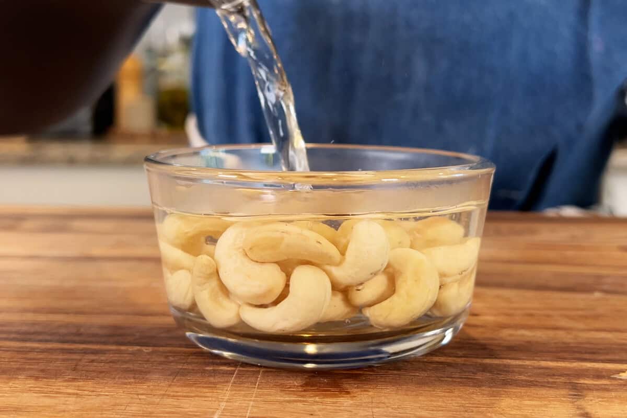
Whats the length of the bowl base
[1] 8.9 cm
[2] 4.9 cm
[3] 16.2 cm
1

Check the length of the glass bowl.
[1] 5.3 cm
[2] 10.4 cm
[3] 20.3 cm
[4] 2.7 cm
2

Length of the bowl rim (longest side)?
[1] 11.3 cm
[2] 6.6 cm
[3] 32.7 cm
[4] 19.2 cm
1

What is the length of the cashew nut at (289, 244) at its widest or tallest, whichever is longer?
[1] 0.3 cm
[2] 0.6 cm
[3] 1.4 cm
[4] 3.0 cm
4

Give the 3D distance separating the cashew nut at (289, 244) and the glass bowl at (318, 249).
0.9 cm

